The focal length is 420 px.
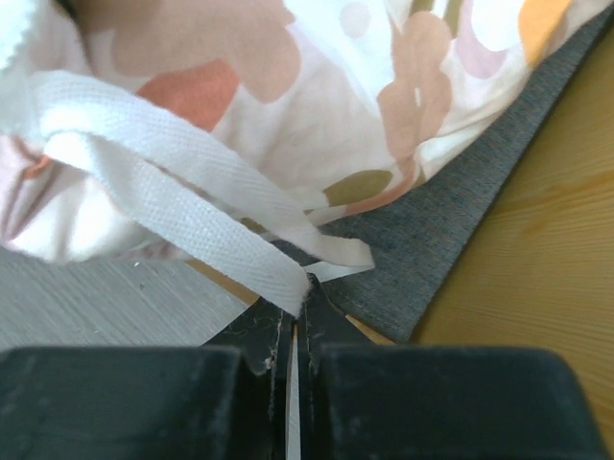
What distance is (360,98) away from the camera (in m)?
0.130

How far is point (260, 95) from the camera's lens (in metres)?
0.103

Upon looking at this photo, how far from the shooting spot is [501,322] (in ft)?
0.504

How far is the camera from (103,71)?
3.61 inches

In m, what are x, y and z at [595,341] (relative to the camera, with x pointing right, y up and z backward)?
(0.076, -0.029, -0.109)

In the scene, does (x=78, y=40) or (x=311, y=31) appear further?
(x=311, y=31)

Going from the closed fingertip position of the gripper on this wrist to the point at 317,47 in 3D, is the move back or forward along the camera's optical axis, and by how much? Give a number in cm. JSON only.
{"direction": "back", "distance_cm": 2.7}

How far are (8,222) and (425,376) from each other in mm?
70

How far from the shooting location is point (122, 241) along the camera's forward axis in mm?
76

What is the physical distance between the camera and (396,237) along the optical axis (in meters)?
0.209

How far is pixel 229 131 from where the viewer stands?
98mm

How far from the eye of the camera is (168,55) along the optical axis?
0.096 m

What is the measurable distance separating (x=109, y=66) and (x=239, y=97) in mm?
29

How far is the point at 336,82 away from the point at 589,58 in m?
0.195

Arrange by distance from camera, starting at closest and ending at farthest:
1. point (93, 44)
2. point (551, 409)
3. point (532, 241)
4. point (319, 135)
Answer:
point (551, 409) → point (93, 44) → point (319, 135) → point (532, 241)

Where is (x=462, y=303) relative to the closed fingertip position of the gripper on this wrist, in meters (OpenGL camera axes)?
(0.076, -0.016, -0.040)

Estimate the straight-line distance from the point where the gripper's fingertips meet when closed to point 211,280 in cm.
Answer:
14.2

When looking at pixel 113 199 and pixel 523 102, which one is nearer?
pixel 113 199

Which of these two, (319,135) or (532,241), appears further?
(532,241)

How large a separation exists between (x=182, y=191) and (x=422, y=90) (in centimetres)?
11.2

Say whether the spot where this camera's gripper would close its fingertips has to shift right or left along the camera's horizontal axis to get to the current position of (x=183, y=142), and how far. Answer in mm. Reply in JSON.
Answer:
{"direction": "left", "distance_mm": 19}

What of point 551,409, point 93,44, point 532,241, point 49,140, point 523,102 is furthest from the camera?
point 523,102

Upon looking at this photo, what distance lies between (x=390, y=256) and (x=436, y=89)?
8.2cm

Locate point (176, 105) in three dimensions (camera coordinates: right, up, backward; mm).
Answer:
(-30, 28, -94)

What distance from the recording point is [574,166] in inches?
6.93

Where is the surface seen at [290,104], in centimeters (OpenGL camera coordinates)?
(-0.4, 3.3, -11.0)

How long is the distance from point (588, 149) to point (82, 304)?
0.294 meters
